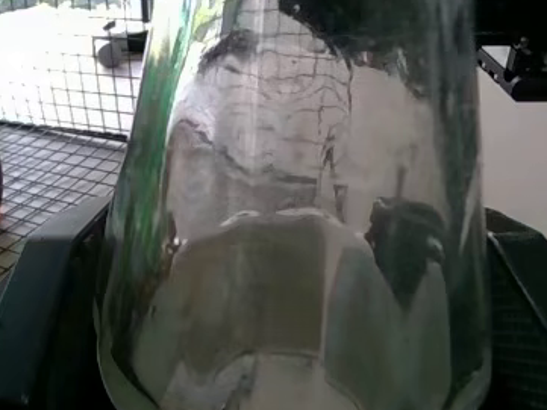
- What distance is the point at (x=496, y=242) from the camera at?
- That's 7.4cm.
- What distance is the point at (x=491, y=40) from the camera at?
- That's 16.4cm.
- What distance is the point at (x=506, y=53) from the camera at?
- That's 16.8cm.
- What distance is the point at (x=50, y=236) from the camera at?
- That's 7.0cm.
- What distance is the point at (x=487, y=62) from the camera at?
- That's 17.5cm.
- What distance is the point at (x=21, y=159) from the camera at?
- That's 36.1cm.
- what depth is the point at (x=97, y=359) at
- About 6.6cm from the camera.
